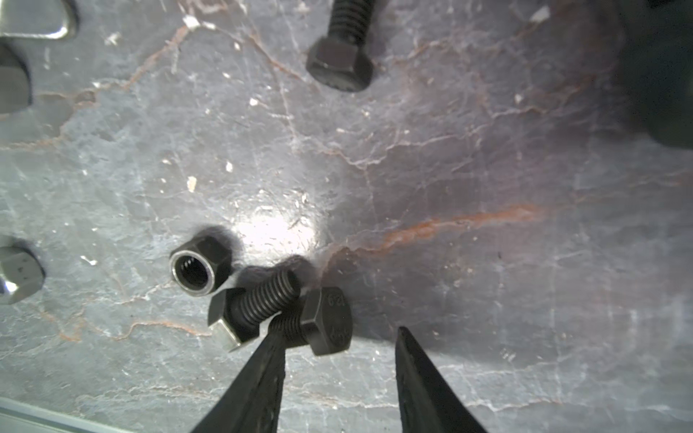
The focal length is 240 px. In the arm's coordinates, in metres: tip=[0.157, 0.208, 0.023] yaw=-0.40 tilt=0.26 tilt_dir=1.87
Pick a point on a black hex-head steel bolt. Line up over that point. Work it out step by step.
Black hex-head steel bolt: pixel (318, 325)
Spot straight below the gripper: (338, 346)
Error right in the picture ≈ -0.005 m
Error up in the picture ≈ 0.015 m
Picture right, in the arm's axes = (cos(yaw), sin(yaw)) = (cos(-0.40), sin(-0.40)) = (0.921, -0.389)
Picture up, in the arm's axes = (-sin(yaw), cos(yaw)) = (0.389, 0.921)
Move = error right · picture right + error up · picture up = -0.005 · (0.921, -0.389) + 0.015 · (0.389, 0.921) = (0.001, 0.016) m
Goal = tip + move = (0.157, 0.208) + (0.001, 0.016) = (0.158, 0.224) m
Length of the move = √(0.001² + 0.016²) = 0.016 m
Lined up before moving (within 0.02 m)? 0.016 < 0.02, so yes
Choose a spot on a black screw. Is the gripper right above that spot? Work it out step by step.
Black screw: pixel (275, 293)
Spot straight below the gripper: (338, 346)
Error right in the picture ≈ -0.024 m
Error up in the picture ≈ 0.019 m
Picture right, in the arm's axes = (cos(yaw), sin(yaw)) = (cos(-0.40), sin(-0.40)) = (0.921, -0.389)
Picture up, in the arm's axes = (-sin(yaw), cos(yaw)) = (0.389, 0.921)
Move = error right · picture right + error up · picture up = -0.024 · (0.921, -0.389) + 0.019 · (0.389, 0.921) = (-0.015, 0.027) m
Goal = tip + move = (0.157, 0.208) + (-0.015, 0.027) = (0.142, 0.235) m
Length of the move = √((-0.015)² + 0.027²) = 0.031 m
Lined up (within 0.02 m)? 0.031 ≥ 0.02, so no
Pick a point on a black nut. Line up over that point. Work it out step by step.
Black nut: pixel (200, 262)
Spot straight below the gripper: (338, 346)
Error right in the picture ≈ -0.062 m
Error up in the picture ≈ 0.025 m
Picture right, in the arm's axes = (cos(yaw), sin(yaw)) = (cos(-0.40), sin(-0.40)) = (0.921, -0.389)
Picture up, in the arm's axes = (-sin(yaw), cos(yaw)) = (0.389, 0.921)
Move = error right · picture right + error up · picture up = -0.062 · (0.921, -0.389) + 0.025 · (0.389, 0.921) = (-0.047, 0.047) m
Goal = tip + move = (0.157, 0.208) + (-0.047, 0.047) = (0.110, 0.255) m
Length of the move = √((-0.047)² + 0.047²) = 0.066 m
Lined up before moving (within 0.02 m)? 0.066 ≥ 0.02, so no
